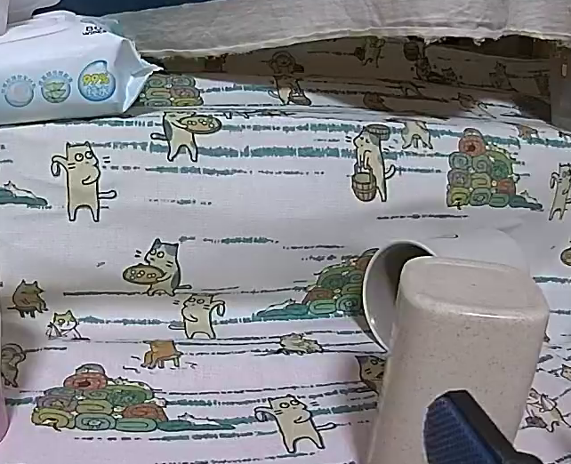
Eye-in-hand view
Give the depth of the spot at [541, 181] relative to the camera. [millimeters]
427 mm, roughly.
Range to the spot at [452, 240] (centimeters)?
Approximately 36.0 cm.
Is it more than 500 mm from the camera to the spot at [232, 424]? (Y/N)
N
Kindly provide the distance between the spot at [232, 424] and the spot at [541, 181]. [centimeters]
Roughly 32.0 cm.
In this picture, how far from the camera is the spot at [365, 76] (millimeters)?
The depth is 528 mm.
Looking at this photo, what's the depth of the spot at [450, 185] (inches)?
15.7 in.
